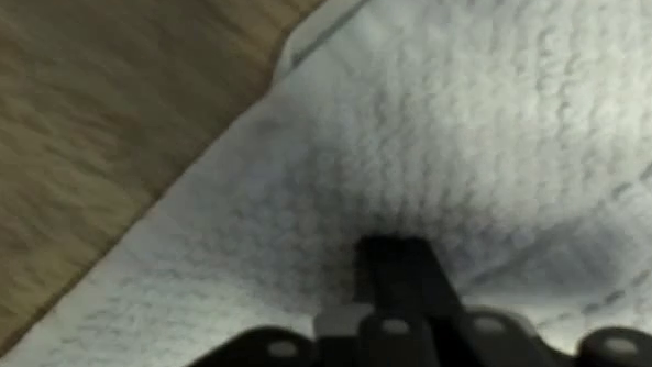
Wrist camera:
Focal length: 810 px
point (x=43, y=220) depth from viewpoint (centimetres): 18
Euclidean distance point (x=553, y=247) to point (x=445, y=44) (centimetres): 5
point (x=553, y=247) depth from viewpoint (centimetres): 16
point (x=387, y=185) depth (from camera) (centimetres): 16
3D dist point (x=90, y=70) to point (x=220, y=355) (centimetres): 7
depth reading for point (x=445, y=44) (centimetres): 15
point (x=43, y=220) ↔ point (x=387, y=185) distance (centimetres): 8
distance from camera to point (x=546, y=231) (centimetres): 16
